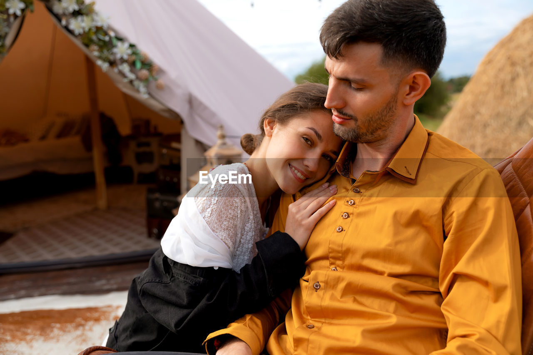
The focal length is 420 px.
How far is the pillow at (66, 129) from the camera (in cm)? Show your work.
Edges: (73, 119), (60, 138)
Physical size ≈ 33.3 cm
Apparent size = sqrt((73 - 60)^2 + (138 - 119)^2) = 23 px
Depth = focal length * physical size / apparent size = 420 * 33.3 / 23 = 608.1 cm
